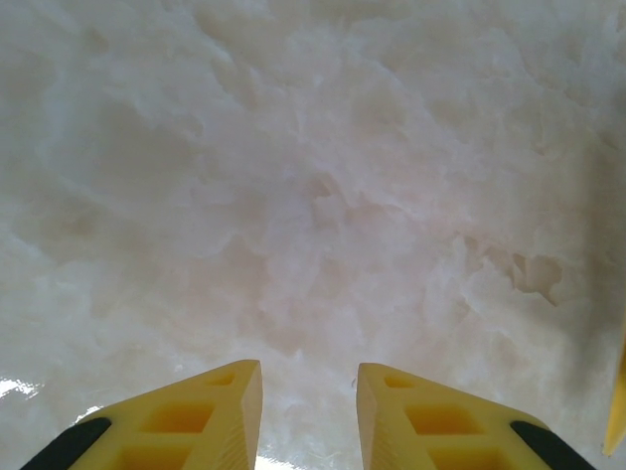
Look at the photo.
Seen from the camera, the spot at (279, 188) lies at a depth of 19.5 cm.
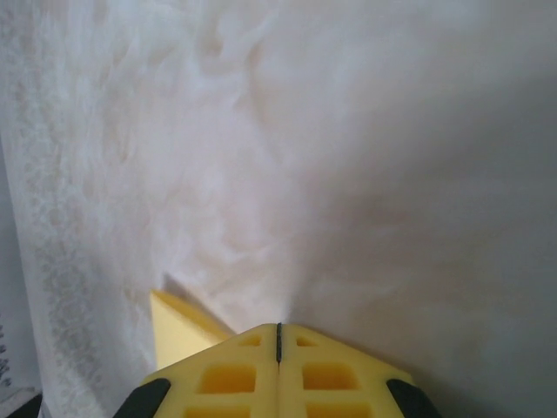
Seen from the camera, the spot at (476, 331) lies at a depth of 6.0 cm.
